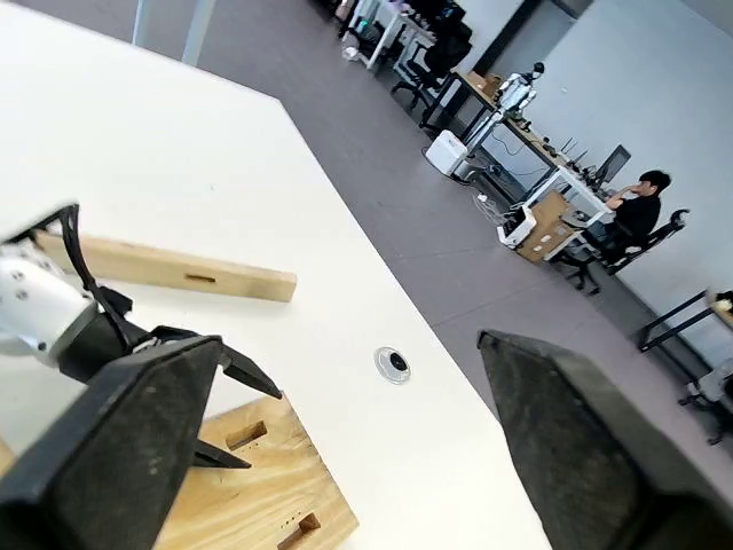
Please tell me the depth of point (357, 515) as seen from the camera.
It's roughly 30.6 cm from the lens.
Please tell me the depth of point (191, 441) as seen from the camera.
It's roughly 8.3 cm from the lens.
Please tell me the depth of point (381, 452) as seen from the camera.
It's roughly 36.3 cm from the lens.
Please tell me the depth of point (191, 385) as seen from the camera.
It's roughly 8.2 cm from the lens.
